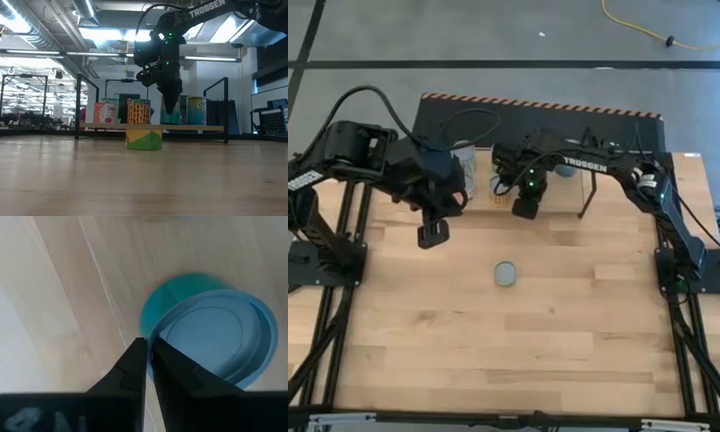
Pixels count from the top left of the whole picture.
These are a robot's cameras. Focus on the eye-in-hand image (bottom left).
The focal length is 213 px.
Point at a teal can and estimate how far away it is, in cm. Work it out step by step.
Position in the image: (212, 330)
Edge pixels: (148, 299), (274, 351)
Span in the image = √((274 − 148)² + (351 − 299)²) = 136 px
Real span ≈ 7.4 cm
Depth = focal length × real span ÷ span in the image = 213 × 7.4 ÷ 136 = 11.6 cm
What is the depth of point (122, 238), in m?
0.121
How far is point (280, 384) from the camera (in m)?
0.153
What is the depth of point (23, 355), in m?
0.201
